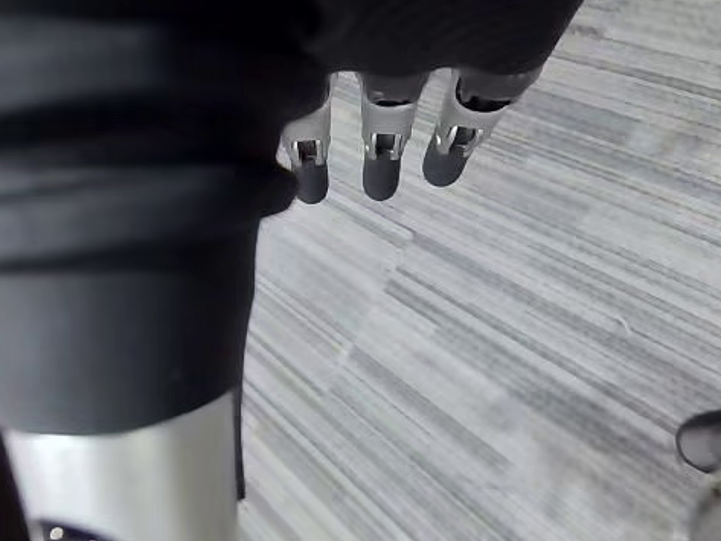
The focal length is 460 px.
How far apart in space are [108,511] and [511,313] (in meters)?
0.578

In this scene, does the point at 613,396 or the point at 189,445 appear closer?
the point at 189,445

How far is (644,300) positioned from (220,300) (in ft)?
1.892

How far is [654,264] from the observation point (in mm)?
538

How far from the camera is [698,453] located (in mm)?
491

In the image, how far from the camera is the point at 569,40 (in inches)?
24.60

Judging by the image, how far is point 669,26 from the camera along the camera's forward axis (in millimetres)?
573

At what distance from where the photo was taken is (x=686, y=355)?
0.513m

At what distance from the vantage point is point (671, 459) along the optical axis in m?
0.503

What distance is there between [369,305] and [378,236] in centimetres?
10.6

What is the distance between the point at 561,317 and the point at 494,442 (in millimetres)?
173

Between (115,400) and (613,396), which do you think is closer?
(115,400)

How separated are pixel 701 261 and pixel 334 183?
1.643 feet

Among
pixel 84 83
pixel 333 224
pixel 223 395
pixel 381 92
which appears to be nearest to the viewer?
pixel 84 83

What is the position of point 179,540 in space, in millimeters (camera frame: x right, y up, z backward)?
(-27, -41, -66)

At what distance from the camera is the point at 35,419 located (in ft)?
0.191

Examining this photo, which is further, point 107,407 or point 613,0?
point 613,0

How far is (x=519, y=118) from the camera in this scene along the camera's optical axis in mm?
638

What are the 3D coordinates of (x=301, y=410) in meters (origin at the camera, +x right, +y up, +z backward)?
(-0.095, -0.223, -0.717)

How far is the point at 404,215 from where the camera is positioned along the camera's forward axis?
697 millimetres

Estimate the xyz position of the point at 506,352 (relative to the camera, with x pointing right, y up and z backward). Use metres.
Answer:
(0.181, -0.103, -0.589)

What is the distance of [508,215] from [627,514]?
0.363 m

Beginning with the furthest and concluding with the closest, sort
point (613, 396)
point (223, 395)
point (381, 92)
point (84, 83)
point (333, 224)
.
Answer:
point (333, 224)
point (613, 396)
point (381, 92)
point (223, 395)
point (84, 83)
